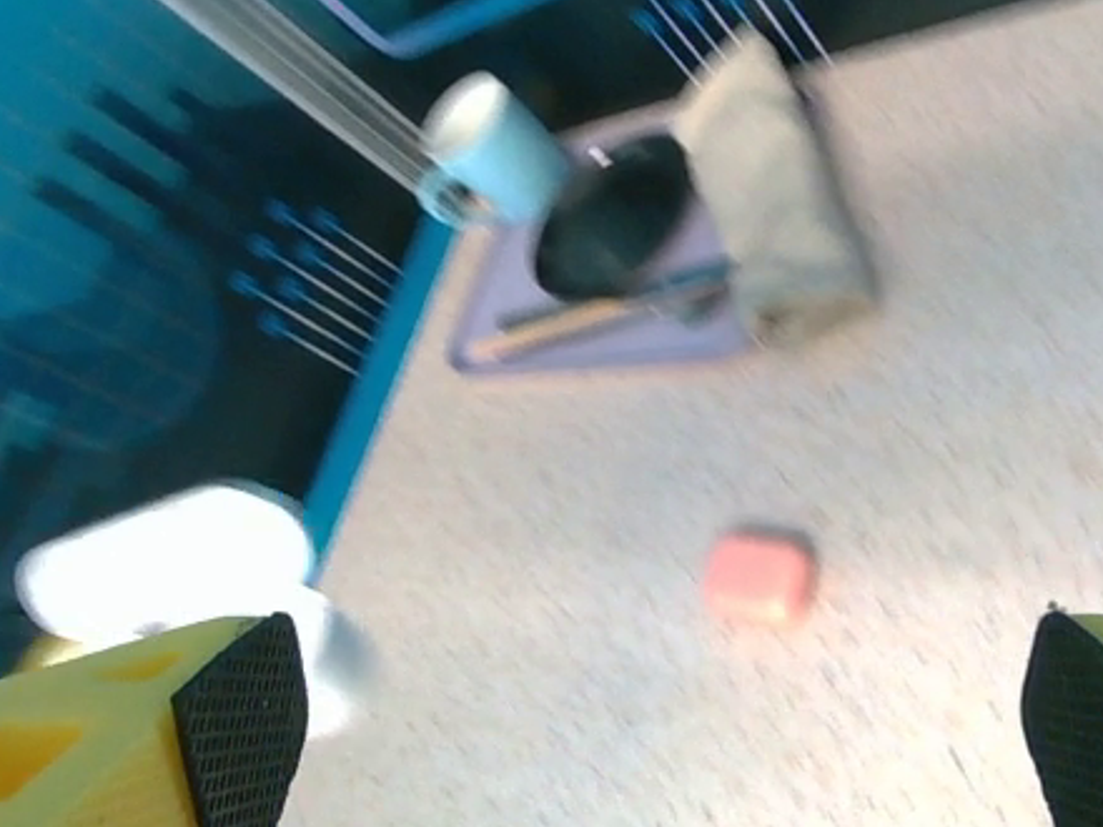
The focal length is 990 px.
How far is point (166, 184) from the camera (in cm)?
78.8
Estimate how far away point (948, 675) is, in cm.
43.9
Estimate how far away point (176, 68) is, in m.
0.802
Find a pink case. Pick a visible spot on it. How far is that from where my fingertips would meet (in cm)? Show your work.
Where the fingertips would meet: at (662, 665), depth: about 9.3 cm
Pink case: at (758, 572), depth: about 50.4 cm
Forward = object depth - fingertip depth = 50.4 - 9.3 = 41.1 cm
Right of the fingertips: about 5.5 cm
Down from the fingertips: about 10.5 cm
Distance = sqrt(forward^2 + right^2 + down^2) = sqrt(41.1^2 + 5.5^2 + 10.5^2) = 42.8 cm
